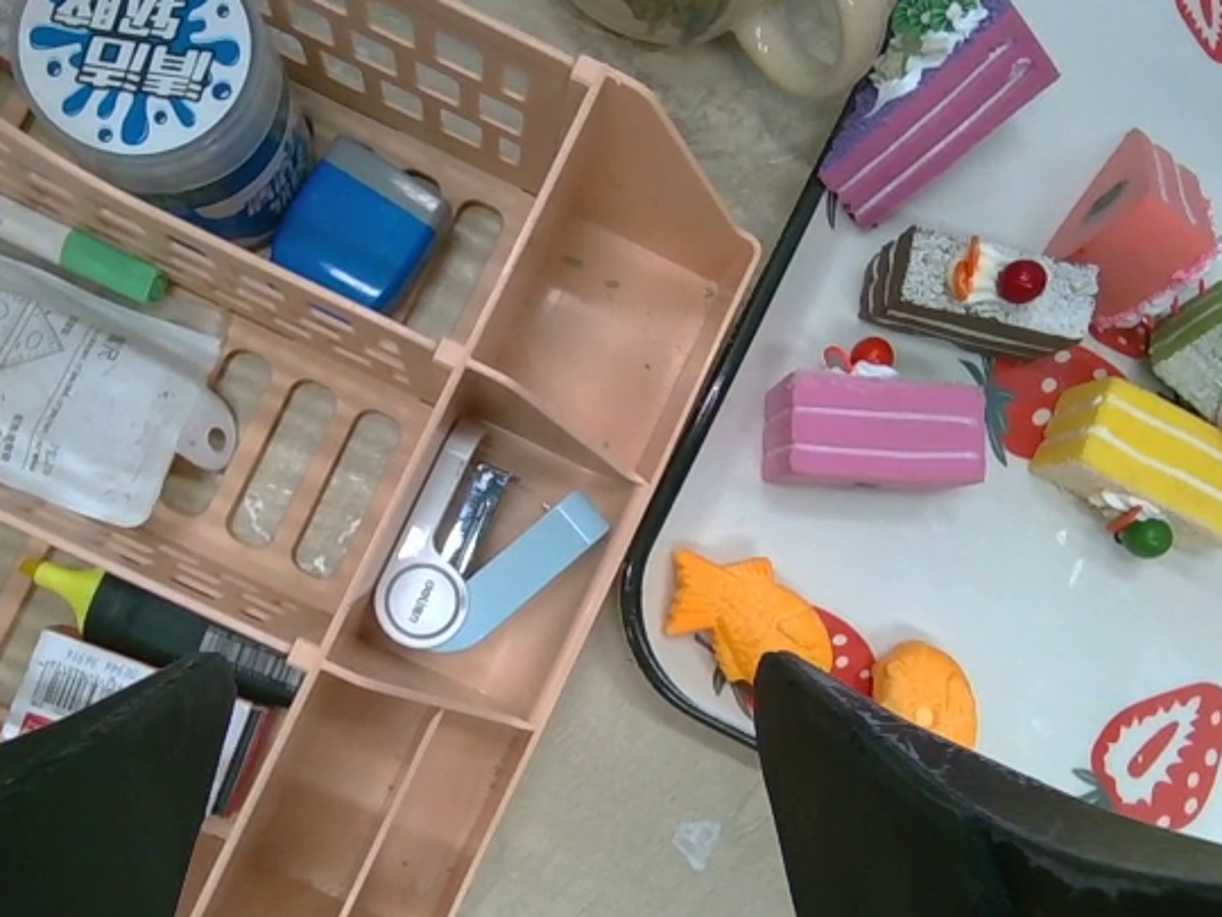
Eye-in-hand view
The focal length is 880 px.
Q1. If the robot turned its wrist camera as little as possible so that the pink cake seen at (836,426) just slipped out of view, would it turn left or right?
[A] left [B] right
A1. [A]

Q2. From the camera's own point of view, is the pink cake toward its left or right?
[A] left [B] right
A2. [B]

